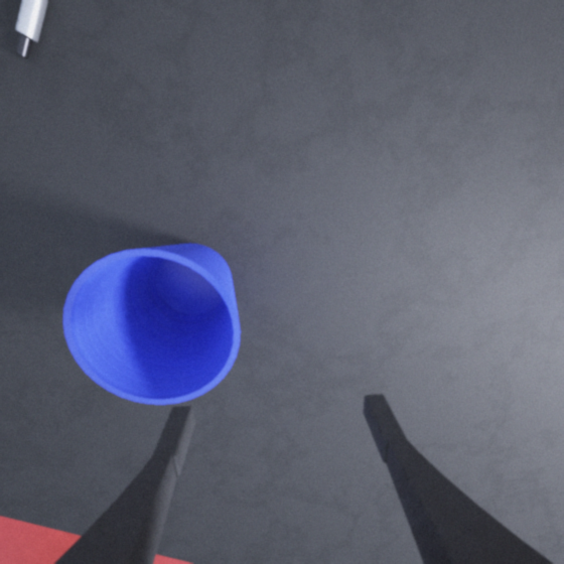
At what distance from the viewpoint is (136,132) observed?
0.185 m

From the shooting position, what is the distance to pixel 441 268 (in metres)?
0.225

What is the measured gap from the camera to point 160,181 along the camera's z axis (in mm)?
195

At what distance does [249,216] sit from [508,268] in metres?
0.201

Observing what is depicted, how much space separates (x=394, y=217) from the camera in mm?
211

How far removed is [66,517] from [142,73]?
1.226 feet

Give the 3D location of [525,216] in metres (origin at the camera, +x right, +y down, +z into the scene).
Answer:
(0.178, -0.048, 0.217)

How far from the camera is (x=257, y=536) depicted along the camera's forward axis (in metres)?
0.297

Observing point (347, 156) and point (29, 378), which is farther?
point (29, 378)

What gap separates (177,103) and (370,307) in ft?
0.630

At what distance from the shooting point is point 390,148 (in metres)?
0.198

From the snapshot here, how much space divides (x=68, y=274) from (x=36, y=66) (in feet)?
0.410

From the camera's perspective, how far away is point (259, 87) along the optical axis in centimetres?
18.2

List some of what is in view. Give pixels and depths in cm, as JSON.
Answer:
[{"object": "cup", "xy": [154, 322], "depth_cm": 19.3}, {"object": "plug", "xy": [29, 24], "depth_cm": 15.9}]

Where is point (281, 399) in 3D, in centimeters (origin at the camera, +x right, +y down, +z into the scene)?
(0.0, 9.9, 25.1)

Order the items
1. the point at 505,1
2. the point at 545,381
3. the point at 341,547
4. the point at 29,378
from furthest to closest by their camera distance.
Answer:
1. the point at 341,547
2. the point at 545,381
3. the point at 29,378
4. the point at 505,1

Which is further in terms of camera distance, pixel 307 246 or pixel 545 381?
pixel 545 381

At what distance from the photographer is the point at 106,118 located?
0.182 metres
